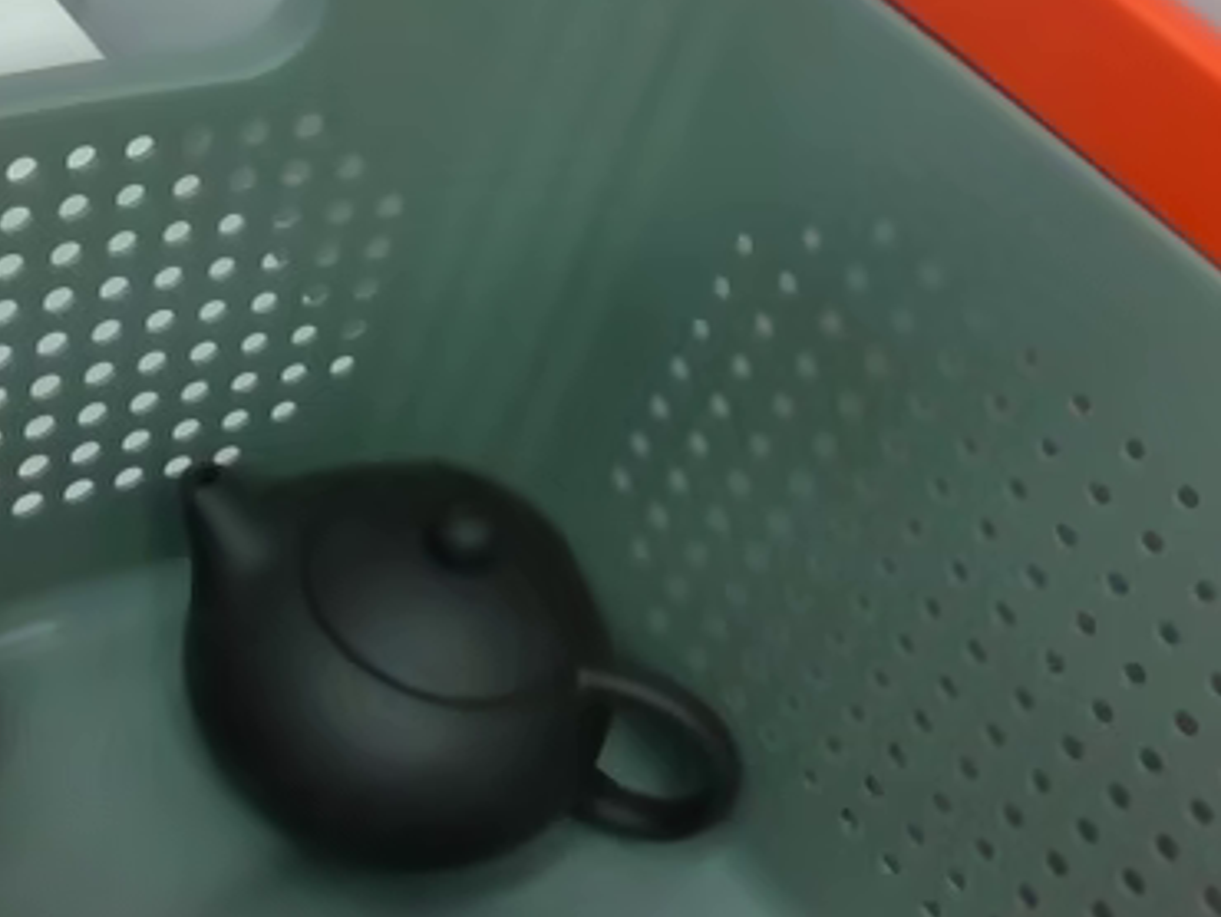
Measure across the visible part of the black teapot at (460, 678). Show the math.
Physical span ≈ 7.1 cm
Edge pixels: (460, 473), (460, 862)
Span in the image = 862 − 473 = 389 px
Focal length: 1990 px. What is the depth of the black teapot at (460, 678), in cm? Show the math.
Depth = focal length × physical span / span in the image = 1990 × 7.1 / 389 = 36.3 cm
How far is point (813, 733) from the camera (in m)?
0.37
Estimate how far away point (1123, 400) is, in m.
0.30
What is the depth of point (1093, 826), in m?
0.32
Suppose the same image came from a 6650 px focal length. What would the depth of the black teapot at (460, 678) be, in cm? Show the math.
Depth = focal length × physical span / span in the image = 6650 × 7.1 / 389 = 121.4 cm
